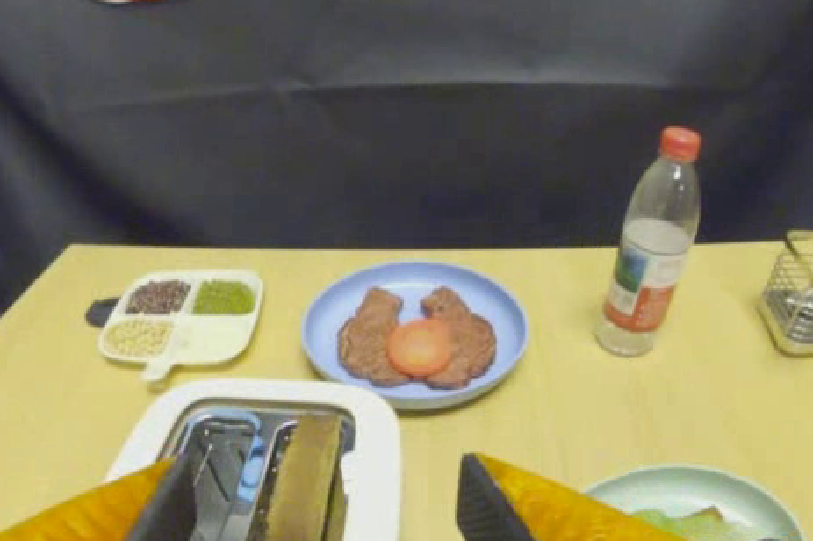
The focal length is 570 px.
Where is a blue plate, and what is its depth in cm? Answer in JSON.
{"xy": [406, 276], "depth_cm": 59.9}
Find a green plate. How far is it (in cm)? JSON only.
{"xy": [671, 487], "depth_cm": 30.3}
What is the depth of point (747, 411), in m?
0.371
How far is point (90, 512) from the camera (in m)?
0.102
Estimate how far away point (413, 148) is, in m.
0.755
